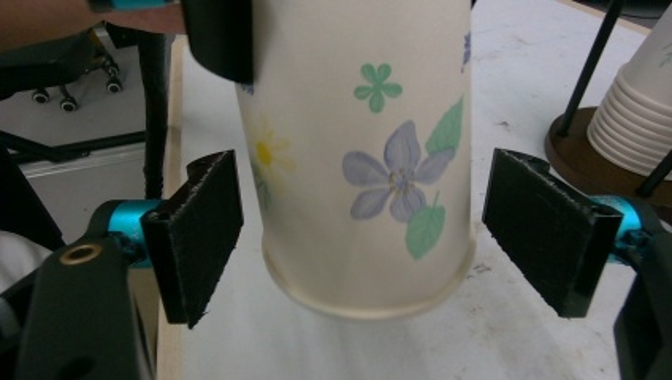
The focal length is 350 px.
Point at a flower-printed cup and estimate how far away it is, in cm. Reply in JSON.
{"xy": [365, 151], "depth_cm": 8.4}
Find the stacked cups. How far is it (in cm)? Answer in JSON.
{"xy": [634, 119], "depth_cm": 20.7}
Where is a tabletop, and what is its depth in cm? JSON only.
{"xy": [515, 79], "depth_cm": 33.2}
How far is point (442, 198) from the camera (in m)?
0.096
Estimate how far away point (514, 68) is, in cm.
34.7
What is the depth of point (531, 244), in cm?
8.9
